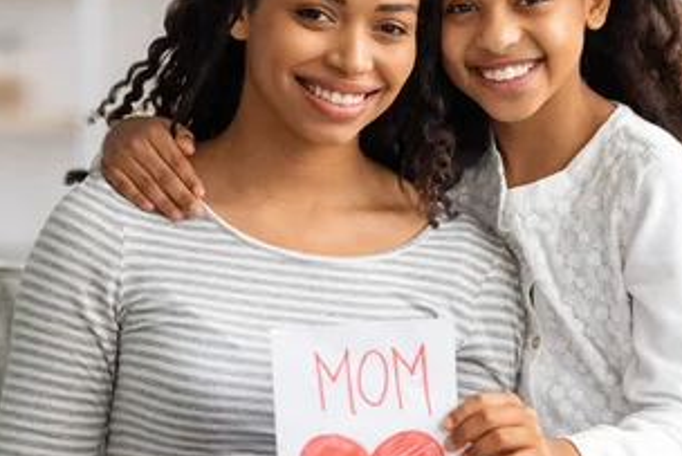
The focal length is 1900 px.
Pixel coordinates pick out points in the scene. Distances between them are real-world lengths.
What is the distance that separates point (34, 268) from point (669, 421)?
61 centimetres

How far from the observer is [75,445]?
5.71 feet

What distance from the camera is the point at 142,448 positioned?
5.78ft

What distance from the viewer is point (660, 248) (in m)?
1.82

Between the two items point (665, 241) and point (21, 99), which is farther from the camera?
point (21, 99)

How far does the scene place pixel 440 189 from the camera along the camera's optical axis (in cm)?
191

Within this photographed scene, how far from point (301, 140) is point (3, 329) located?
1.47 ft

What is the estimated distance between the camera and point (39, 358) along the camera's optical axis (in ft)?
5.69

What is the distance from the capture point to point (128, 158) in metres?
1.82

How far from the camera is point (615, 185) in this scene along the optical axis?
1876 mm

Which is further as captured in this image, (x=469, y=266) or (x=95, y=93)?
(x=95, y=93)

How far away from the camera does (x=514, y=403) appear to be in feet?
5.38

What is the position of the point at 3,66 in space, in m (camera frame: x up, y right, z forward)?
(0.50, -1.04, 5.91)

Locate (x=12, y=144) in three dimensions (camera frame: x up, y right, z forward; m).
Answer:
(0.27, -1.05, 6.11)

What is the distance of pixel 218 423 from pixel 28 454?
6.9 inches

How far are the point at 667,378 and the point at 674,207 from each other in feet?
0.55

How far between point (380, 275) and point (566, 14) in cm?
32

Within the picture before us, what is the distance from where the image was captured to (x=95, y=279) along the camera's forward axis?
1.75 meters

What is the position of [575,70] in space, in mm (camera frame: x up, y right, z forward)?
(163, 243, 1963)

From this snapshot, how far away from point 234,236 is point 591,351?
1.21 feet
